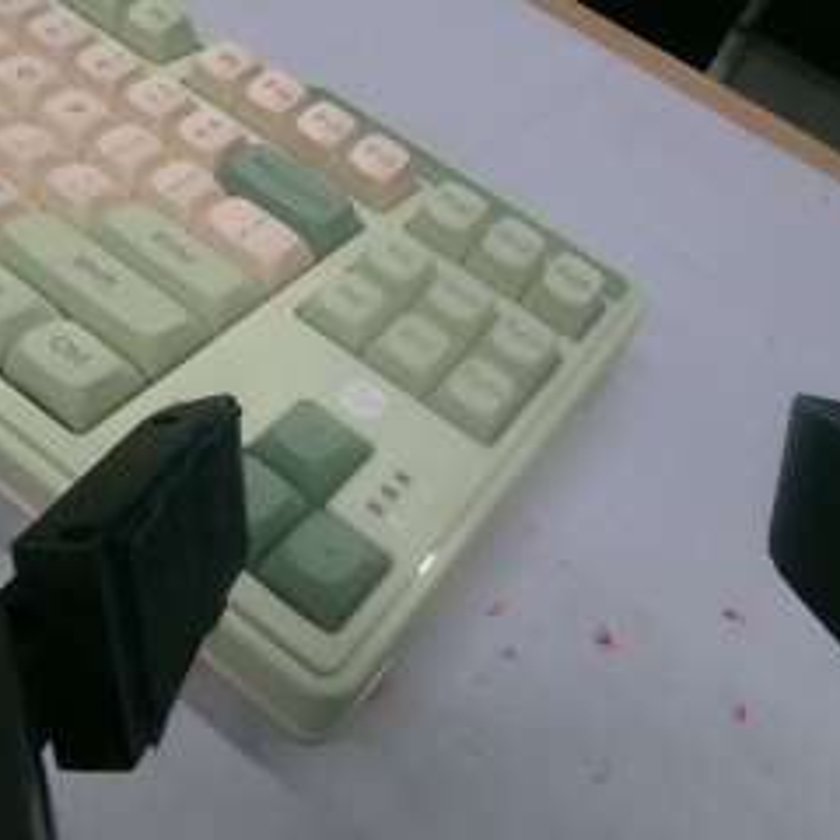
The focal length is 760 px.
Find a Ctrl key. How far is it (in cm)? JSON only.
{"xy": [71, 376], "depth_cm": 15.1}
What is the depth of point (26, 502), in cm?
15.4
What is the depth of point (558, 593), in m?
0.19
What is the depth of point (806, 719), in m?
0.19
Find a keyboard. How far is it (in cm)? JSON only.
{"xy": [92, 225], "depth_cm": 18.1}
